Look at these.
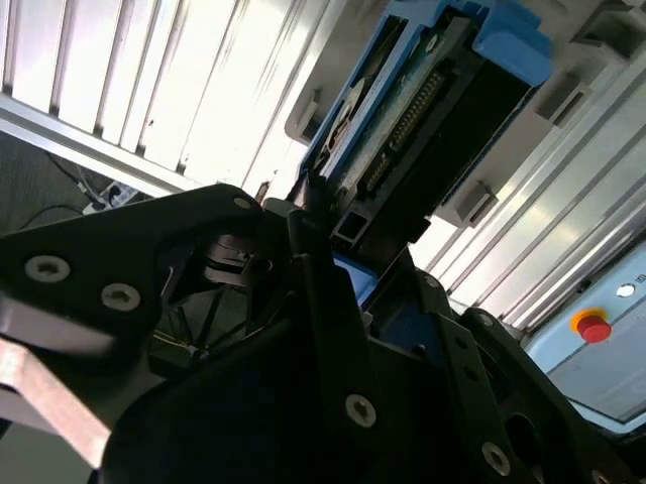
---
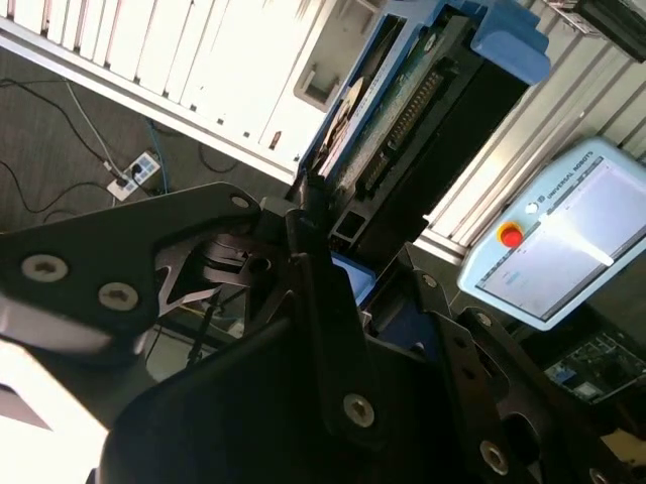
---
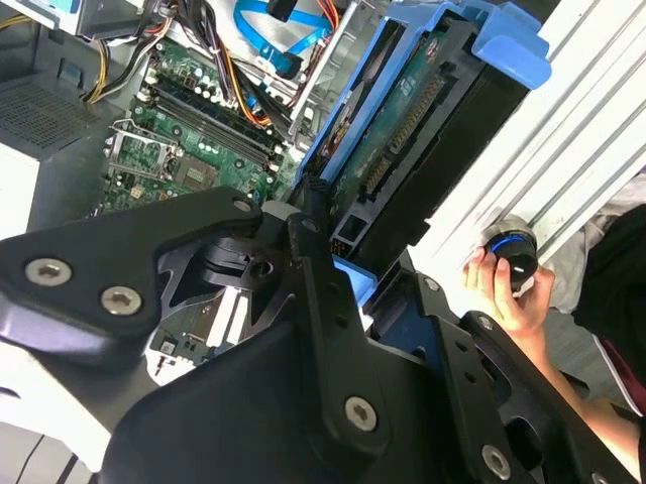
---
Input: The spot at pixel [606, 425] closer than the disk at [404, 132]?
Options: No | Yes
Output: No
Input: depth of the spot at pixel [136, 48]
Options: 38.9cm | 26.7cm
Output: 38.9cm
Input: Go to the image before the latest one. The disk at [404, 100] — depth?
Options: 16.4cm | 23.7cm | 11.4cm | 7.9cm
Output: 11.4cm
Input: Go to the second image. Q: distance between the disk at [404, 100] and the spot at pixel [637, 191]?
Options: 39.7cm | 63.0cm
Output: 63.0cm
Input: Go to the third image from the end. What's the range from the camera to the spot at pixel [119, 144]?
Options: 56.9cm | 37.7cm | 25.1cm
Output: 37.7cm
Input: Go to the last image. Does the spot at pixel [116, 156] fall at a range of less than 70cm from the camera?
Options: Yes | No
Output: Yes
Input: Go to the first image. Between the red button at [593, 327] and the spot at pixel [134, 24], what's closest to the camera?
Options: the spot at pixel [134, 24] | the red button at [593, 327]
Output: the spot at pixel [134, 24]
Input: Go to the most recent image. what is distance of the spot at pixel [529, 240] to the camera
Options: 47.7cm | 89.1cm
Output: 47.7cm
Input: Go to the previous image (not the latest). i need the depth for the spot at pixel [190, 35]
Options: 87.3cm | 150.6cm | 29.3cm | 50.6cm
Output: 50.6cm
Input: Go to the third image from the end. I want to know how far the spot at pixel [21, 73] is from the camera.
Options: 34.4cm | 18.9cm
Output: 34.4cm
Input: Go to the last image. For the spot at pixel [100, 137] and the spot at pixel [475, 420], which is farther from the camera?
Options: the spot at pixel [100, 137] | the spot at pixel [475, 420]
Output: the spot at pixel [100, 137]
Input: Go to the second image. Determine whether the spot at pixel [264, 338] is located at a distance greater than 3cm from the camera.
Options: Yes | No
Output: Yes
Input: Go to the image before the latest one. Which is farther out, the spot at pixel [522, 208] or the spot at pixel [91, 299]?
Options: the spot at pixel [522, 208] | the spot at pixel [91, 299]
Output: the spot at pixel [522, 208]
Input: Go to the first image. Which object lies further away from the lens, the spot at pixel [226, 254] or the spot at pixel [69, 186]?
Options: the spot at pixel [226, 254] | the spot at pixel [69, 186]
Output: the spot at pixel [69, 186]
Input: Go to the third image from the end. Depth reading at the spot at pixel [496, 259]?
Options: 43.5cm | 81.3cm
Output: 43.5cm
